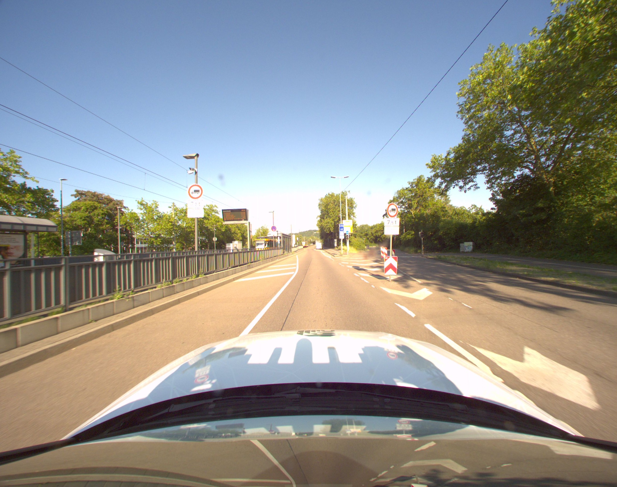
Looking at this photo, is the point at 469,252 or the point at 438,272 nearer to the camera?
the point at 438,272

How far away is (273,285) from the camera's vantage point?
9.44m

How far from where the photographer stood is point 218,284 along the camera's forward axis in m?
8.83

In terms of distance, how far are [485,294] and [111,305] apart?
971cm

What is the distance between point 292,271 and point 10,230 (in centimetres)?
1369

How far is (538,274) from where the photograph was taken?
32.0 ft

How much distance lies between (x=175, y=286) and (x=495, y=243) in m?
29.3

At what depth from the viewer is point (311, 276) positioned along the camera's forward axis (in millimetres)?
11968

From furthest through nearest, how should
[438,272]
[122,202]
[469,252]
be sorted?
[122,202] > [469,252] > [438,272]

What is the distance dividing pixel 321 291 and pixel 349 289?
1103 mm

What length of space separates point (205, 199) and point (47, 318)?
18.9 ft

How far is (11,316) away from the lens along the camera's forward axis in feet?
11.0

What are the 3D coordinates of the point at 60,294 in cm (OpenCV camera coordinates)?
(-438, 89, 400)

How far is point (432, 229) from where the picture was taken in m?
34.9

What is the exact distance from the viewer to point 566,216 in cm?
1441

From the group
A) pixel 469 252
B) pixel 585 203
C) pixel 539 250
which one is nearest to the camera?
pixel 585 203

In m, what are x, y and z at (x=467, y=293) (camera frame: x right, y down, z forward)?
(4.85, 1.60, 7.25)

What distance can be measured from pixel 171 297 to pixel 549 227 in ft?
81.5

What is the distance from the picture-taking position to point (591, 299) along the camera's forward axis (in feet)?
20.3

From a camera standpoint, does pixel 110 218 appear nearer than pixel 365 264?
No

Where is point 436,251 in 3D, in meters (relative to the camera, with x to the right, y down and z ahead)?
(18.35, 1.36, 34.16)

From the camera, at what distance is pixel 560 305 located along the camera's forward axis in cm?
569

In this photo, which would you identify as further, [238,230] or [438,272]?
[238,230]
